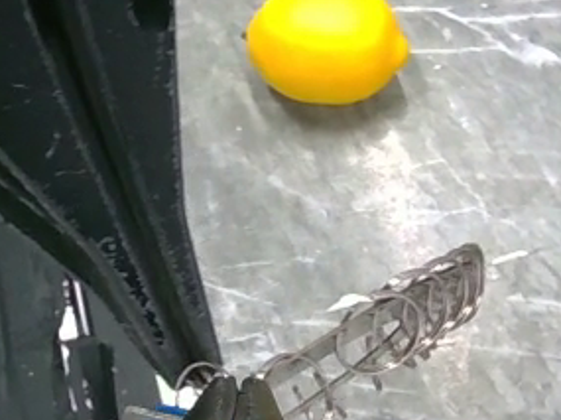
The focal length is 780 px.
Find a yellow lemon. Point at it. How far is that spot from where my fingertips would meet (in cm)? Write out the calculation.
Where the fingertips would meet: at (236, 396), depth ≈ 14.9 cm
Yellow lemon: at (325, 42), depth ≈ 40.9 cm
Ahead = object depth - fingertip depth = 40.9 - 14.9 = 26.0 cm
Right of the fingertips ≈ 3.8 cm
Down from the fingertips ≈ -15.5 cm
Straight-line distance = √(ahead² + right² + down²) = √(26.0² + 3.8² + (-15.5)²) = 30.5 cm
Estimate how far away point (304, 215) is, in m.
0.44
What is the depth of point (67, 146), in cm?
12.5
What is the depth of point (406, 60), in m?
0.43
